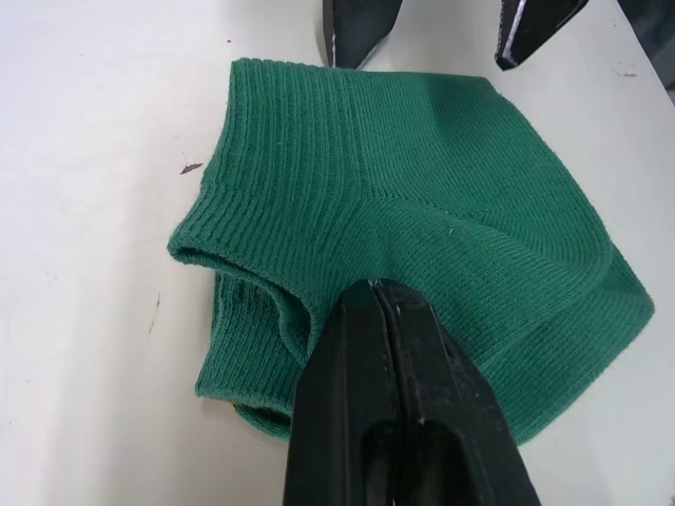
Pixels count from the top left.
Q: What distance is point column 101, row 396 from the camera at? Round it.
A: Around 4in
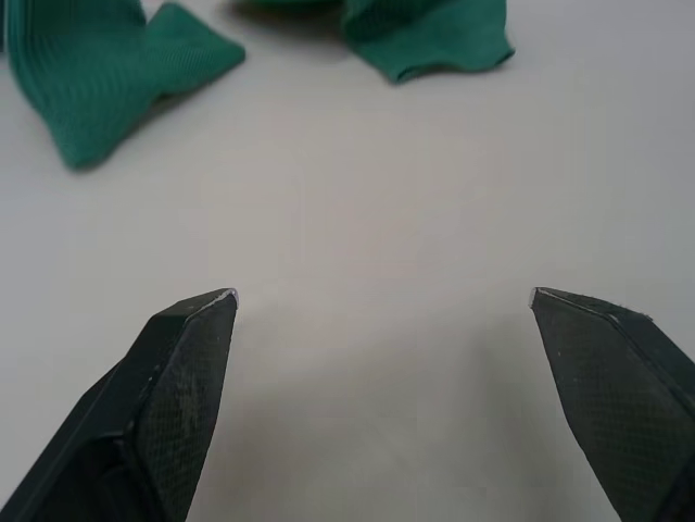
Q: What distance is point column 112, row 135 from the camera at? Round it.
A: Around 7in
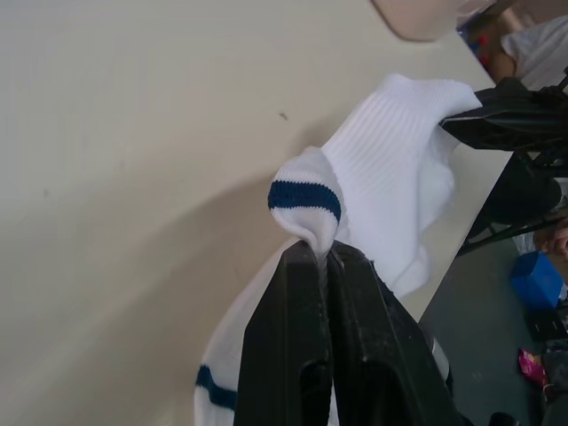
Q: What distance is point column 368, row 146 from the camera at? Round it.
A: Around 6in
